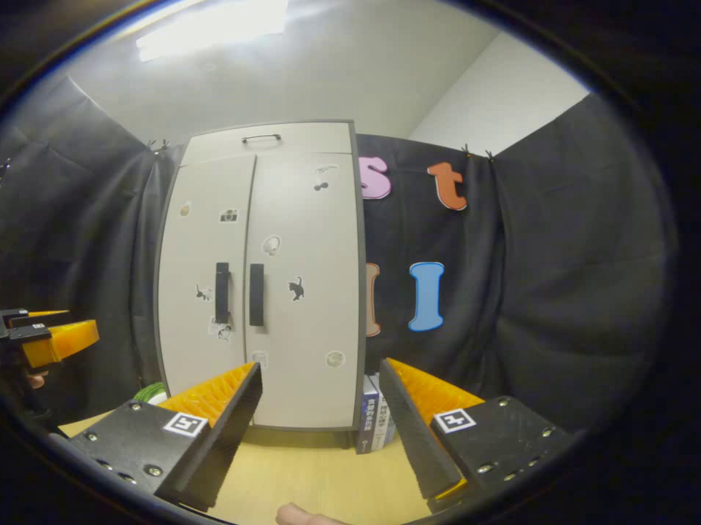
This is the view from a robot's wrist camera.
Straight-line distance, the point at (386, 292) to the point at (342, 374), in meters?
0.47 meters
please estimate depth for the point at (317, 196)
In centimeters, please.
55 centimeters
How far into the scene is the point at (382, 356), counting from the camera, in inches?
34 inches
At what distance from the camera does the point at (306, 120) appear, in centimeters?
61 centimeters
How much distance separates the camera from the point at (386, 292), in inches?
35 inches
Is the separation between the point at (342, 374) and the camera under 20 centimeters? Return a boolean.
False
